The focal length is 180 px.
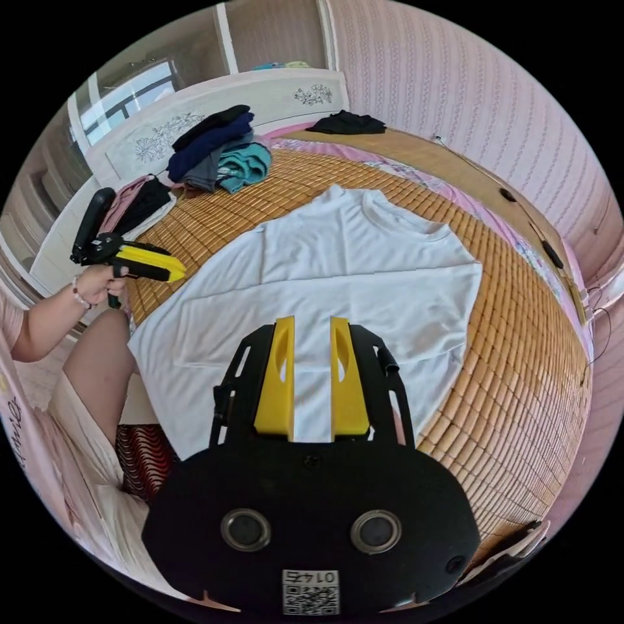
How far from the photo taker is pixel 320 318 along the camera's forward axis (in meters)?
0.27

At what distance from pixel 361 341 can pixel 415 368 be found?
0.618 feet

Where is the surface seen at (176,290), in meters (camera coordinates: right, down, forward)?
(-0.288, -0.054, 0.325)

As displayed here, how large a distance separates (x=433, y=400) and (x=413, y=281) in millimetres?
196

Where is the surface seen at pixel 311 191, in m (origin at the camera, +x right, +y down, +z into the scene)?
(-0.002, -0.339, 0.428)

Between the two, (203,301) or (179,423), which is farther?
(203,301)

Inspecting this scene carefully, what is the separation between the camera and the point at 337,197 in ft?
1.25

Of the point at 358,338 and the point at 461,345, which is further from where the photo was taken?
the point at 461,345

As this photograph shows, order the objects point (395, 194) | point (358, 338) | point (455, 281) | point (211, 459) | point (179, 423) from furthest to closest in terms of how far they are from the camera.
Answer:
point (395, 194) > point (455, 281) > point (179, 423) > point (358, 338) > point (211, 459)

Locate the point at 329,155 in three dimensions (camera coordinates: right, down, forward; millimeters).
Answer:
(71, -654, 567)

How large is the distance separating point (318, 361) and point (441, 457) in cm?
23.1

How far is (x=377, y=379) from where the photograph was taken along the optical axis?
0.07 m

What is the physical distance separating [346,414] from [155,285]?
490mm

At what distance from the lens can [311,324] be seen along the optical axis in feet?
0.87

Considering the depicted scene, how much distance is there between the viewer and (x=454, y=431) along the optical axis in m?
0.18

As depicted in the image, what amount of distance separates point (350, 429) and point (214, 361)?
0.25 metres

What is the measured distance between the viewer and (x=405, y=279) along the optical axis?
11.44 inches

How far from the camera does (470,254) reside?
0.957 feet

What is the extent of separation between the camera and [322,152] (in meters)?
0.59

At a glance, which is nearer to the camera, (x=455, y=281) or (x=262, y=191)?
(x=455, y=281)

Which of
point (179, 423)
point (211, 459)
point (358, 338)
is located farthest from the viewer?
point (179, 423)

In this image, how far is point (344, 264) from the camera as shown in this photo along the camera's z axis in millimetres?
311
